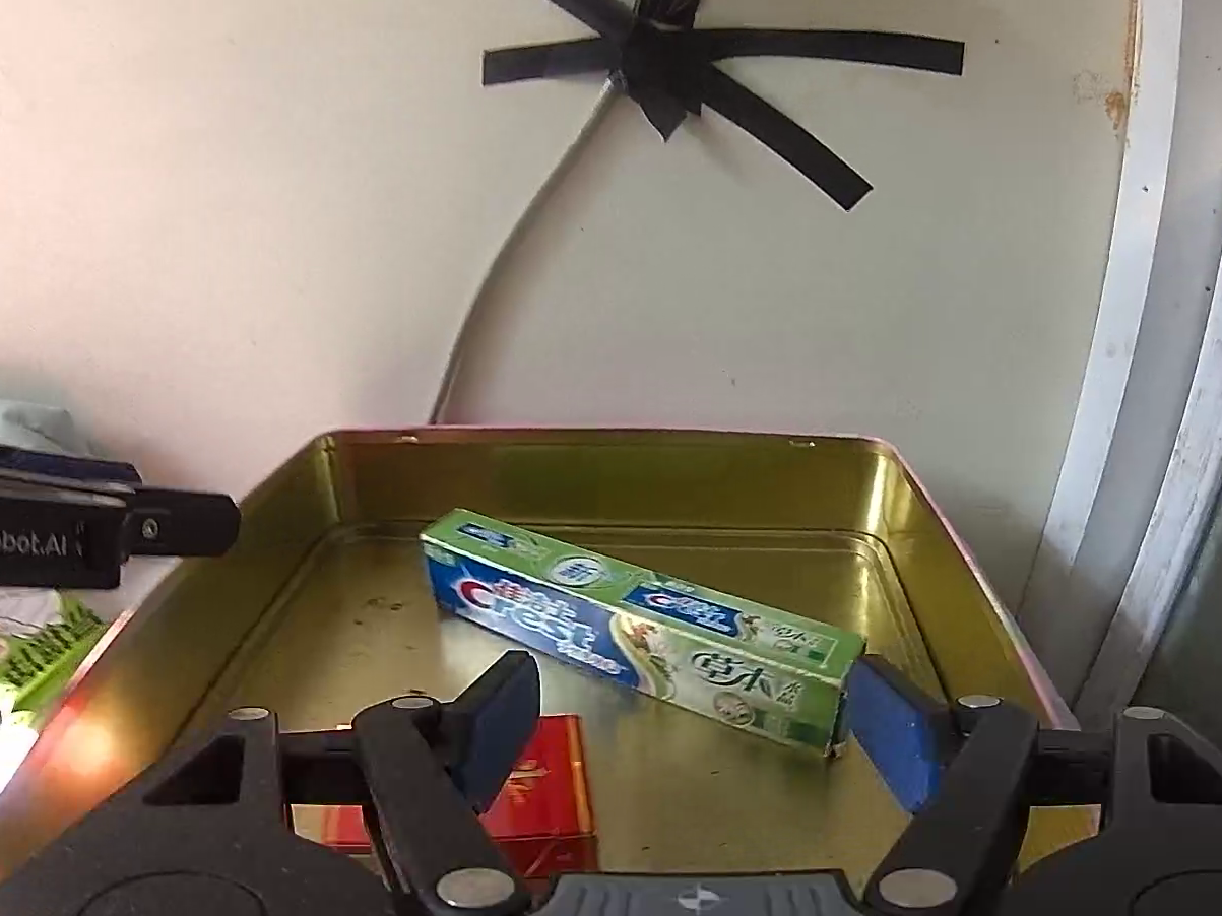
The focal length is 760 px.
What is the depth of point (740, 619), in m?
0.269
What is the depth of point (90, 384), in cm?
35.6
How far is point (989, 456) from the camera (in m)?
0.402
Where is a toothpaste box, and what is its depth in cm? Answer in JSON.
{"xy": [765, 670], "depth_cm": 25.2}
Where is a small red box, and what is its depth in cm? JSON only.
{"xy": [539, 818], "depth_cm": 20.2}
